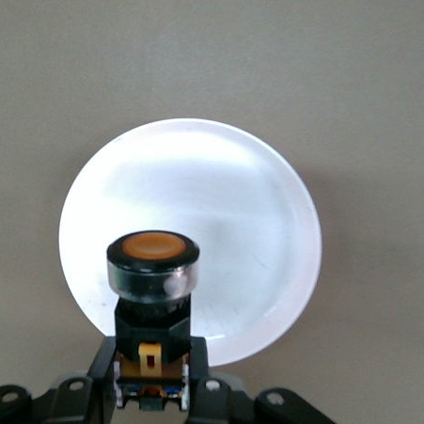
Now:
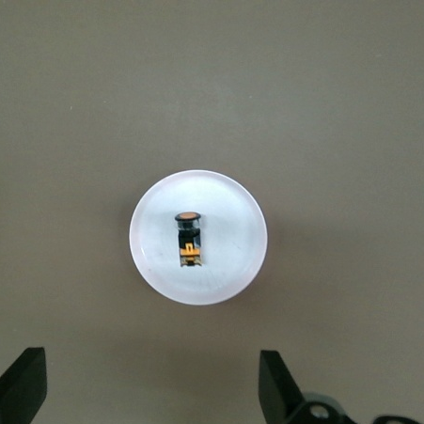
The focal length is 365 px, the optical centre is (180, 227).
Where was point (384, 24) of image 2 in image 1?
out of view
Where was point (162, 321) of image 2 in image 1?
hidden
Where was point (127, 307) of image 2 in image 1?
[72, 362]
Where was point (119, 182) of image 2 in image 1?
[40, 148]
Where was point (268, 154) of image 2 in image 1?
[323, 84]
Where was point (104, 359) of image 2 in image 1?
out of view
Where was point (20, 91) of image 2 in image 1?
out of view
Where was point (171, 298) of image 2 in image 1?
hidden
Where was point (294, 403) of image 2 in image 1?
on the gripper
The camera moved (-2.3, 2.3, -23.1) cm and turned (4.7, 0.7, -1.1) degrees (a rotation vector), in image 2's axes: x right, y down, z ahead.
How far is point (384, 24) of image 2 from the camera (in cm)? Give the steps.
Same point in image 1: out of view, so can't triangulate
Estimated depth ≈ 43.2 cm
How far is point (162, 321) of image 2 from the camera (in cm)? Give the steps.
Same point in image 1: hidden, so can't triangulate
Estimated depth ≈ 53.3 cm
